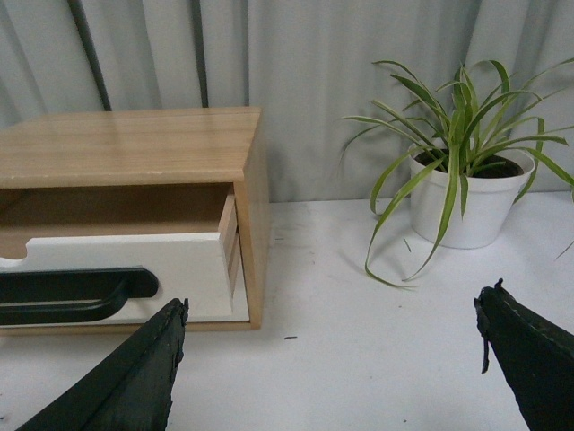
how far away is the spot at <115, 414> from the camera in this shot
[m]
0.070
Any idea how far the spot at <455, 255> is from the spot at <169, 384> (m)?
0.561
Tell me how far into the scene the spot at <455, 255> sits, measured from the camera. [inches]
22.3
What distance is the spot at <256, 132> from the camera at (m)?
0.455
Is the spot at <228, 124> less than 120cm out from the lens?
Yep
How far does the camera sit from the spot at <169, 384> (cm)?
9.1
